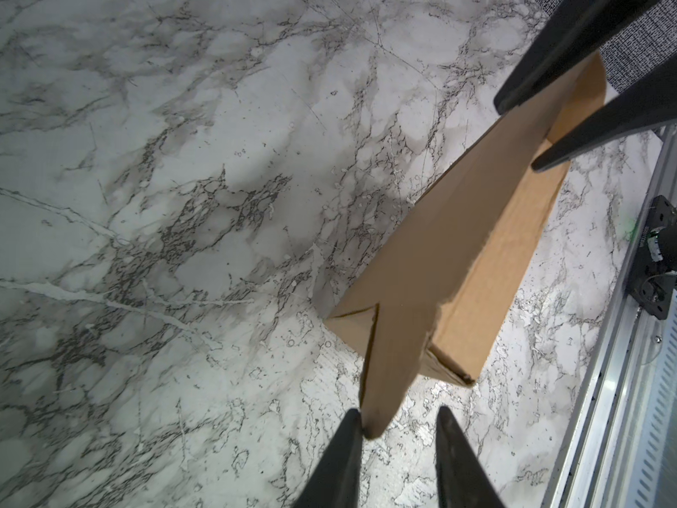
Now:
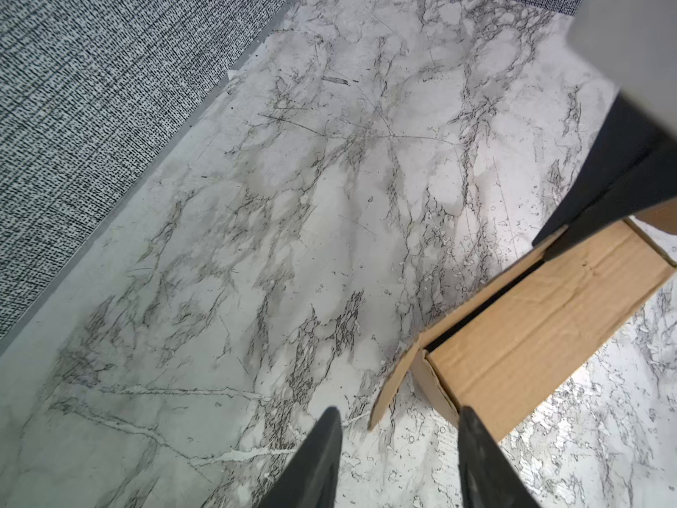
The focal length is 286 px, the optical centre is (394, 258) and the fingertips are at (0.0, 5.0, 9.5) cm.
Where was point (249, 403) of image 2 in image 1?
[94, 237]
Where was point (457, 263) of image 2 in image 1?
[400, 196]
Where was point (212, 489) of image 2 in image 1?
out of view
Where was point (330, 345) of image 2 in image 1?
[231, 216]
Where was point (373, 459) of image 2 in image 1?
[239, 349]
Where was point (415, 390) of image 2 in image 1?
[313, 298]
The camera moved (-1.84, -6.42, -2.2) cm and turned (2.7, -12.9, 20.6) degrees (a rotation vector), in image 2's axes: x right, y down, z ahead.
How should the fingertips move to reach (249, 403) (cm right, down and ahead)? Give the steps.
In image 1: (94, 237)
Lens distortion: small, but non-square pixels can throw off triangulation
Estimated depth: about 27.2 cm
Right of the camera: about -13.9 cm
Down from the camera: about 12.9 cm
From the fingertips = (right, down, depth) - fingertips = (-13.9, 12.9, 27.2) - (0.0, 5.0, 9.5) = (-13.9, 7.9, 17.7) cm
Would closing now pinch that exact spot? no
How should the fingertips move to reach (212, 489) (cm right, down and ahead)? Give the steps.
In image 1: out of view, so can't triangulate
Estimated depth: about 24.8 cm
Right of the camera: about -15.9 cm
Down from the camera: about 18.8 cm
From the fingertips = (right, down, depth) - fingertips = (-15.9, 18.8, 24.8) - (0.0, 5.0, 9.5) = (-15.9, 13.8, 15.3) cm
Would closing now pinch that exact spot? no
